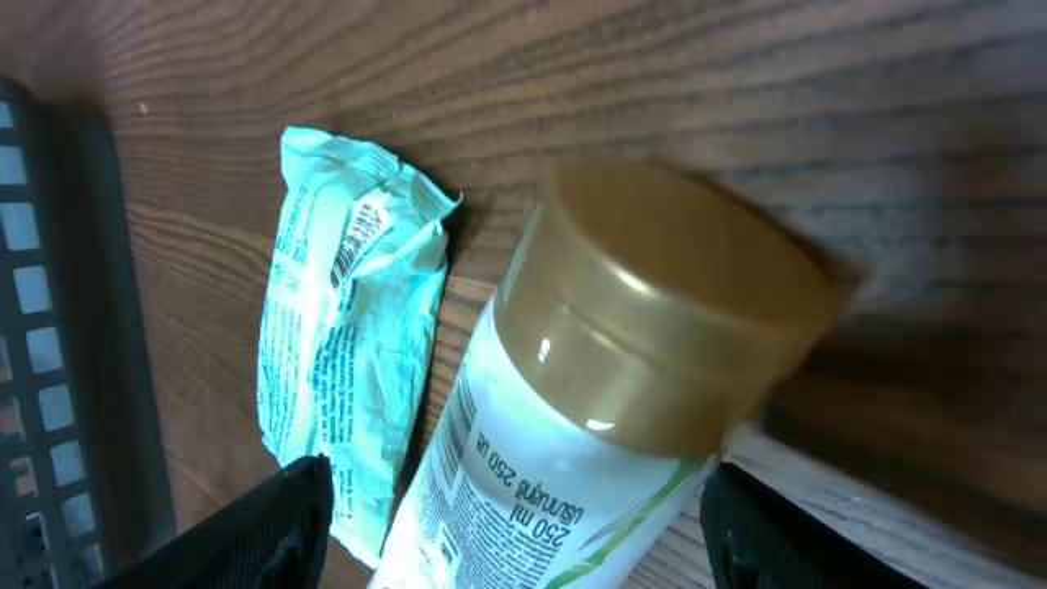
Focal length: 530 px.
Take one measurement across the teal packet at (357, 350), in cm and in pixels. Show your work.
True span ≈ 5.8 cm
Edge pixels: (260, 334), (428, 362)
Apparent span = √((428 - 260)² + (362 - 334)²) = 170 px
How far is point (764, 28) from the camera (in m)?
0.097
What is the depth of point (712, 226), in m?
0.097
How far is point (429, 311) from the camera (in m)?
0.161
